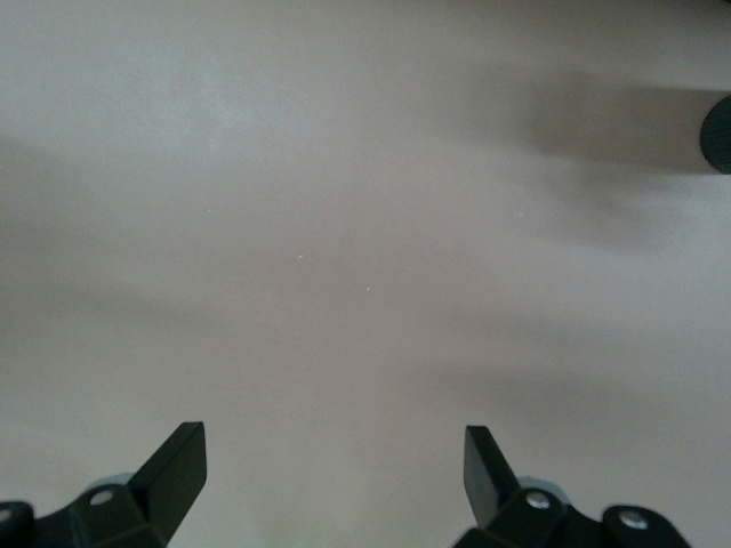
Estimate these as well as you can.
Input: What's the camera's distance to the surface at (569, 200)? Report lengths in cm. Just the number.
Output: 55.3
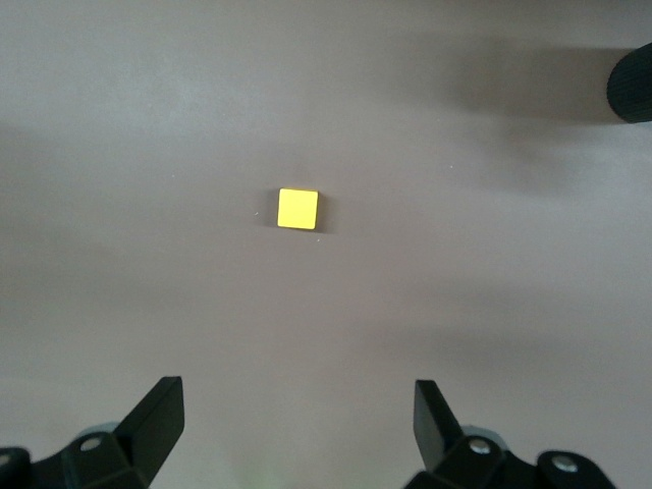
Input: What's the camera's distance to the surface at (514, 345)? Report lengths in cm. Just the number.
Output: 60.0
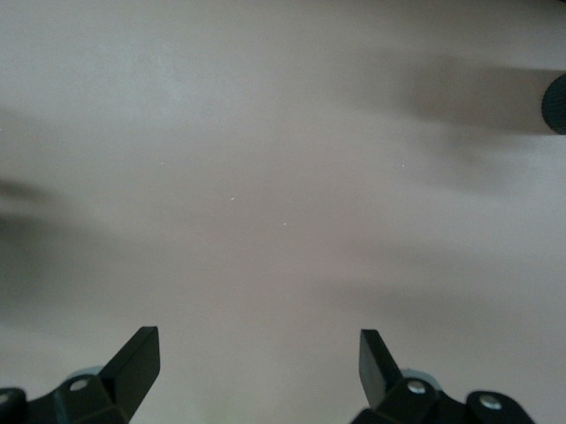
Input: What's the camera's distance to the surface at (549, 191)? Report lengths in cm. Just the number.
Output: 55.6
